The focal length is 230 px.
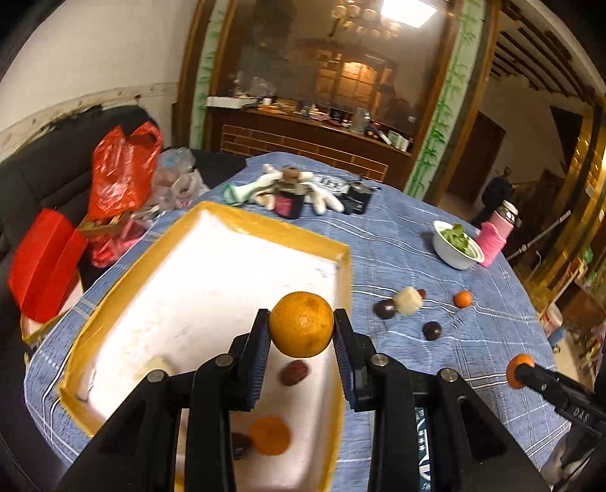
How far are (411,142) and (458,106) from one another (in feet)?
1.463

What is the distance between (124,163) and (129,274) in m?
0.632

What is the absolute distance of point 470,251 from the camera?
1.491 ft

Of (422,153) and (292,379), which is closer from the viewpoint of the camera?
(292,379)

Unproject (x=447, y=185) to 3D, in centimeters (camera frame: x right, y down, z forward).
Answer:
(88.1, -41.8, 116.3)

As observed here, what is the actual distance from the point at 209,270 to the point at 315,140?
1072 millimetres

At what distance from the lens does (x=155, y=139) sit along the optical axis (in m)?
0.565

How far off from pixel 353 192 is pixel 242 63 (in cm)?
130.1

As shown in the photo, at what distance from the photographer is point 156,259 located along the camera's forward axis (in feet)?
0.779

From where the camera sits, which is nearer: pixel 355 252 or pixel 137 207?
pixel 355 252

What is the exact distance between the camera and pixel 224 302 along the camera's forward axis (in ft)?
0.813

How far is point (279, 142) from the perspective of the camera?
3.803 feet

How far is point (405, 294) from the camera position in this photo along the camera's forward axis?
0.959ft

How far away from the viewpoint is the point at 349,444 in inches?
6.13

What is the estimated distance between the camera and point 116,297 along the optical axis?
174 millimetres

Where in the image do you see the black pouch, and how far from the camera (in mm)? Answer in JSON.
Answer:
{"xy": [358, 197], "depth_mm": 492}

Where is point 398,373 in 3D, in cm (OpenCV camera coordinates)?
(3.4, 4.2, 6.9)

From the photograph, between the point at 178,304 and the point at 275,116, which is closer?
the point at 178,304
